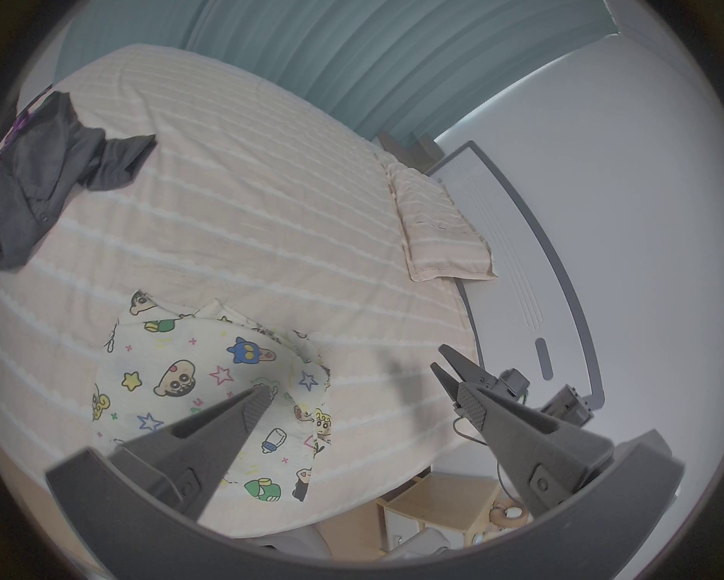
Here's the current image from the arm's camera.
Query: how far is the point at x=385, y=139 from the point at x=358, y=172 in real life
(in cm)
Result: 86.0 cm
Query: Out of the point at x=275, y=275 and the point at x=406, y=373, which is closer in?
Result: the point at x=275, y=275
Query: The point at x=385, y=139 — depth? (in cm)
Result: 124.5 cm
Query: Between the point at x=312, y=412 and the point at x=439, y=435, which is nearer the lens?
Result: the point at x=312, y=412
Query: Can you tell how far the point at x=358, y=172 is from the camera? (in cm)
Result: 70.9 cm
Query: In the actual world, the point at x=312, y=412 is how far from the point at x=406, y=373? (in cm)
Result: 25.8 cm
Query: What depth would a depth sensor at the camera report for the point at x=355, y=264? (in cm)
Result: 47.5 cm
